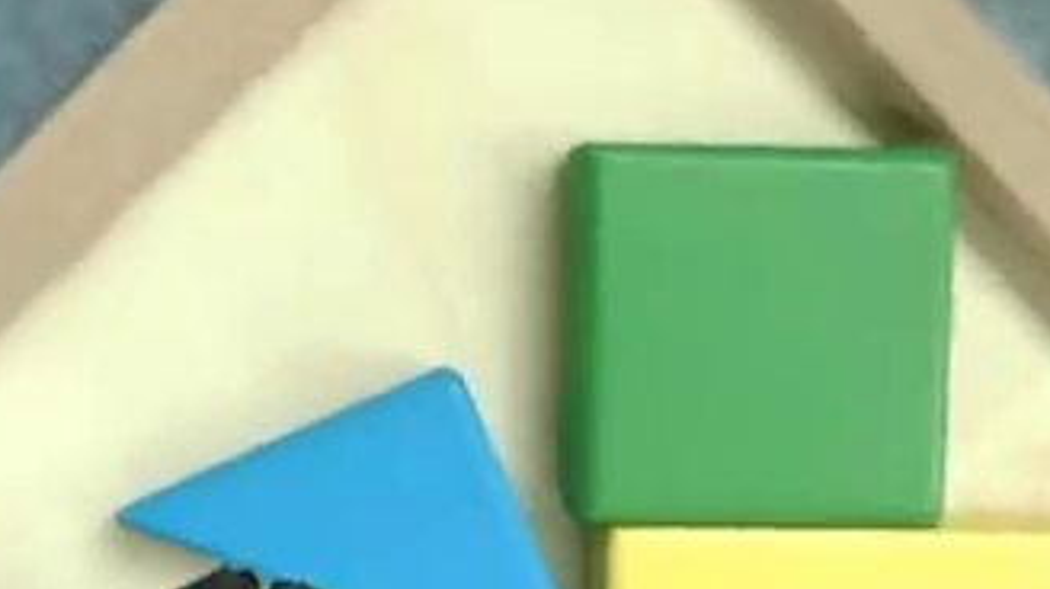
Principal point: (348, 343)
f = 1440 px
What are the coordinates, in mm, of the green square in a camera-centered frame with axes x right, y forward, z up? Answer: 38, 134, 0
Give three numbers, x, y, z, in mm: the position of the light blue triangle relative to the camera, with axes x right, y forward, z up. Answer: 3, 135, -16
